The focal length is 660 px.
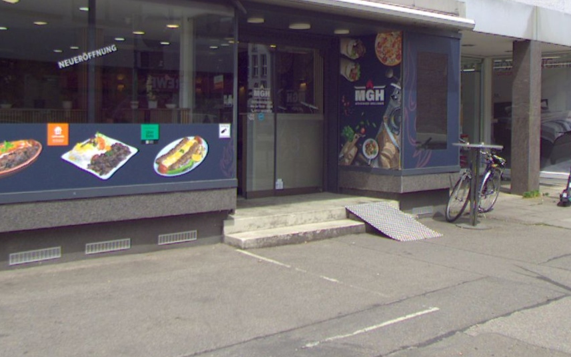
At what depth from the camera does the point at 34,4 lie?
7.50 m

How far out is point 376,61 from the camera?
31.4 feet

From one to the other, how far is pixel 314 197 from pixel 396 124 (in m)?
1.52

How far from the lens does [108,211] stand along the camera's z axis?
644 centimetres

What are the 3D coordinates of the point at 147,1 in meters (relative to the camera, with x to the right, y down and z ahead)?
(-1.40, -1.73, 6.59)

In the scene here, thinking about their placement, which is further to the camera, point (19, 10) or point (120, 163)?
point (19, 10)

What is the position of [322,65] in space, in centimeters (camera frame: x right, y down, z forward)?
(56, -169, 1020)

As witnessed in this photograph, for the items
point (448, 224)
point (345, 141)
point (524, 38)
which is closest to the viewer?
point (448, 224)

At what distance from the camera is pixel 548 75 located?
15046 mm

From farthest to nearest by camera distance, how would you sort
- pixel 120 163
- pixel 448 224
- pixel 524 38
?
pixel 524 38 → pixel 448 224 → pixel 120 163

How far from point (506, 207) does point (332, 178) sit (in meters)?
2.93

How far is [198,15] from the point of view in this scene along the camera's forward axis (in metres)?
8.23

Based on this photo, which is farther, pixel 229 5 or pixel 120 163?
pixel 229 5

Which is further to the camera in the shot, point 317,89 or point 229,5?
point 317,89

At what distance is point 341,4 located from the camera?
25.6 ft

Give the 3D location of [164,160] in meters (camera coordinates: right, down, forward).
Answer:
(-1.26, -0.19, 6.87)

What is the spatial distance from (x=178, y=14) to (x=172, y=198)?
264cm

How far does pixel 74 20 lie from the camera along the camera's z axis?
8.98 metres

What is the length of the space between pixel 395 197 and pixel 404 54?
6.42 feet

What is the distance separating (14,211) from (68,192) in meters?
0.52

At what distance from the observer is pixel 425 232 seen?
27.4 ft

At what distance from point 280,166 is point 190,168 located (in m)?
2.92

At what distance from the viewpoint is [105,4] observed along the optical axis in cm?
759
